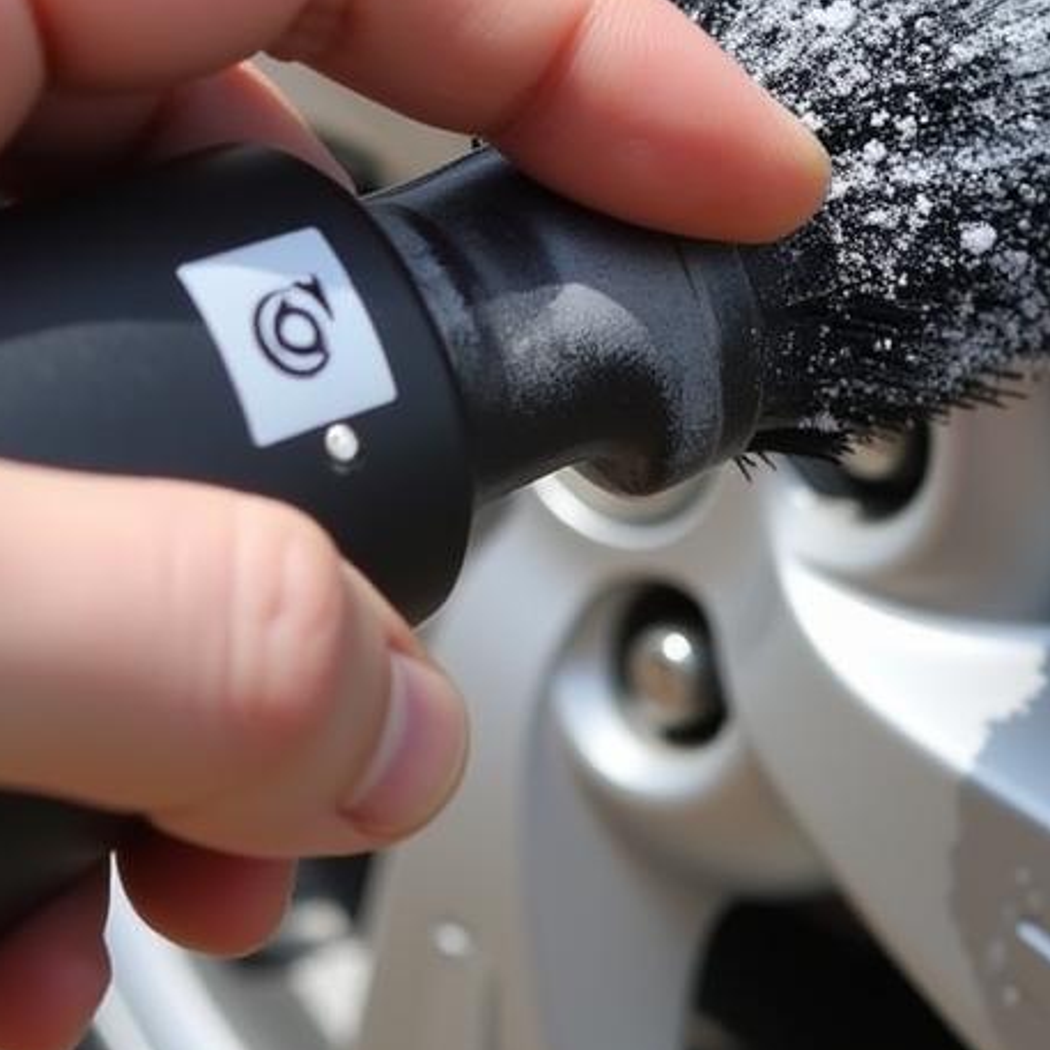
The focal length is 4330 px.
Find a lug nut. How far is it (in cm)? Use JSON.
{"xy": [669, 672], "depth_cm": 81.0}
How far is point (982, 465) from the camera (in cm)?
75.0
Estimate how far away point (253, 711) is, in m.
0.528
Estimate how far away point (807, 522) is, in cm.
77.7
